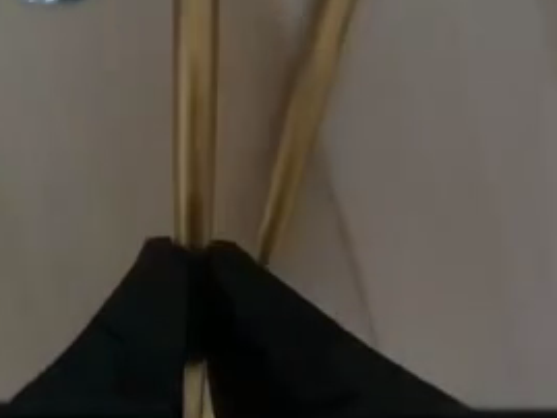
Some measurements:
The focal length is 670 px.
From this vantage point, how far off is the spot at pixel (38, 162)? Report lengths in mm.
Roughly 124 mm.

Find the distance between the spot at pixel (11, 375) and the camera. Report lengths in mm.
Roughly 131 mm.

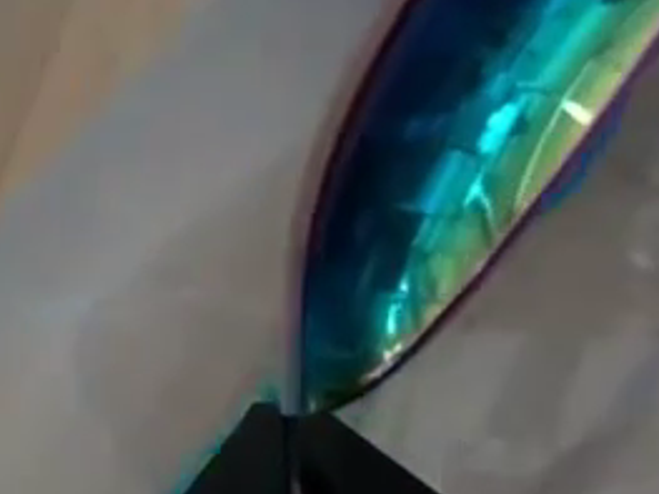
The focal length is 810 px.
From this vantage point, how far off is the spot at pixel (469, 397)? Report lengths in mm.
Roughly 207 mm.

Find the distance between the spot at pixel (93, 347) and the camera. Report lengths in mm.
Roughly 232 mm.

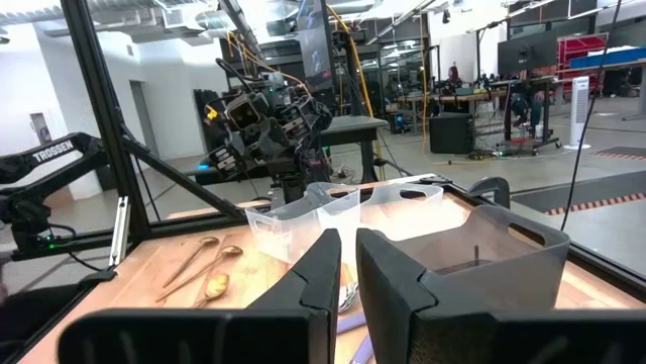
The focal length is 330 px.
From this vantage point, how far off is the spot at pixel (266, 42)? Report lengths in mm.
Roughly 4657 mm.

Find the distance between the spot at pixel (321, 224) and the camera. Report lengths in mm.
Roughly 550 mm.

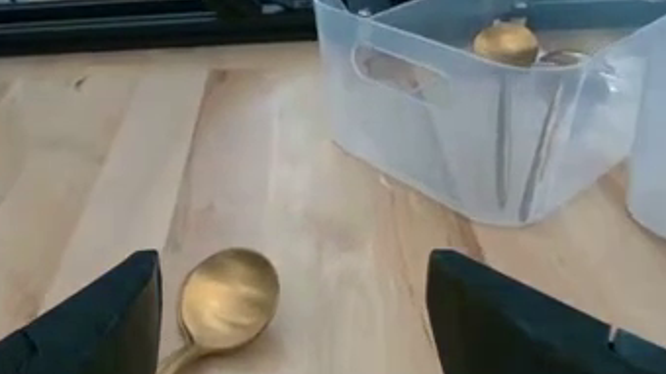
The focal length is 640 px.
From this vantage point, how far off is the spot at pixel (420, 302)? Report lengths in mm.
Roughly 256 mm.

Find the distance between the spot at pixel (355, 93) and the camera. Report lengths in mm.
Roughly 312 mm.

